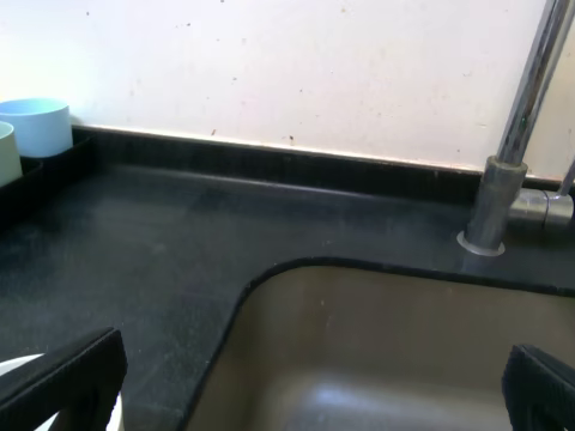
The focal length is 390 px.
Range to the tap near 521,132? A rough figure will do. 339mm.
How far is the surface at 355,141 from me, looking through this camera? A rough figure will do. 469mm.
I need to know if the surface at 461,99 is closer than 200mm to the camera. Reply YES or NO. NO.
Distance of the tap near 521,132 relative to the surface at 248,296? A rough figure will do. 281mm.
How far does the camera sit from the surface at 89,386? A rough figure will do. 85mm.
Has the surface at 543,29 got more than 100mm of space between it and the camera? Reply YES or NO. YES.
